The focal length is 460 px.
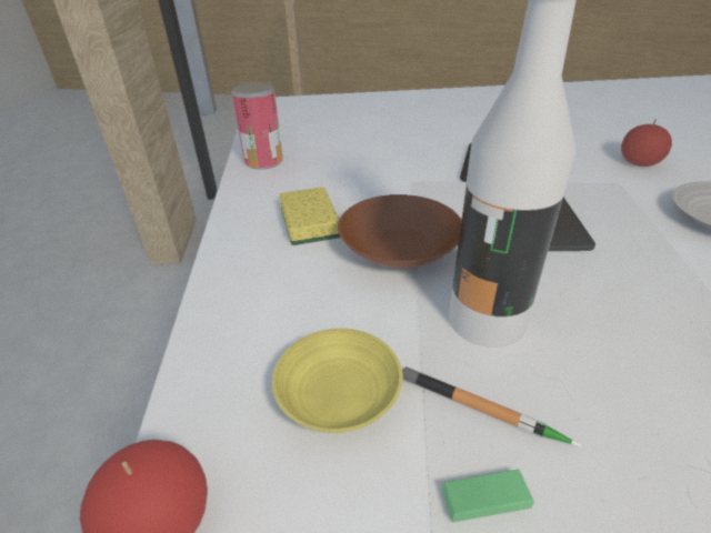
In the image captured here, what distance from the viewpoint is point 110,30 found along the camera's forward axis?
1312 millimetres

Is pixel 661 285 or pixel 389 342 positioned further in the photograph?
pixel 661 285

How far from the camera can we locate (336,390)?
39.8 cm

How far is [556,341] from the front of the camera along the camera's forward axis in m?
0.441

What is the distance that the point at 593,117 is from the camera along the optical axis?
91.2 cm

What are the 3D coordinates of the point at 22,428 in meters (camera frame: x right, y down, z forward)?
(-0.878, 0.427, 1.219)

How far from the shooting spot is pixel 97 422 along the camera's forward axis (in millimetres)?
1227

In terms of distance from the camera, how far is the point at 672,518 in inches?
12.25

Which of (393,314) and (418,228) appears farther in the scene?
(418,228)

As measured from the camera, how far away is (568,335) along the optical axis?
1.463 feet

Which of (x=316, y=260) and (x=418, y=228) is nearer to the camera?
(x=316, y=260)

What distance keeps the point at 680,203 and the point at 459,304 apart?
1.279ft

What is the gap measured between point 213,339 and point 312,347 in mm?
107

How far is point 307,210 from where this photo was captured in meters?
0.601

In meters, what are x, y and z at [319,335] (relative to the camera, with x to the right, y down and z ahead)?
(-0.033, 0.064, 0.422)

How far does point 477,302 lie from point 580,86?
2.957 ft

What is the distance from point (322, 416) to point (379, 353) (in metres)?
0.074
